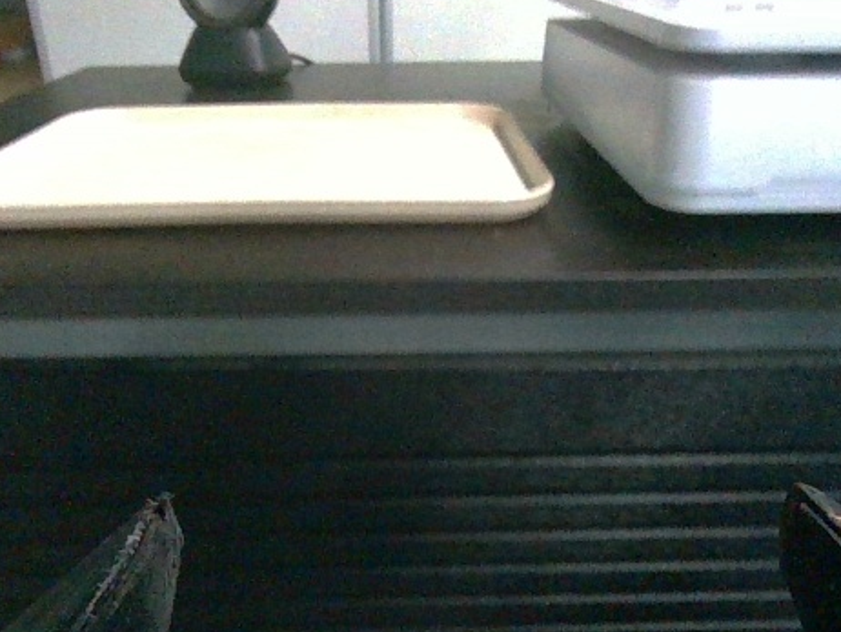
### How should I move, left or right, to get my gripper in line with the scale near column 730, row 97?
Right

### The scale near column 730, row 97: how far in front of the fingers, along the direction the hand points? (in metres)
About 0.219 m

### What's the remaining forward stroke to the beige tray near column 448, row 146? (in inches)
About 15.8 in

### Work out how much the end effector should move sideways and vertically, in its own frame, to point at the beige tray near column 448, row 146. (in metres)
0.017 m right / 0.047 m down

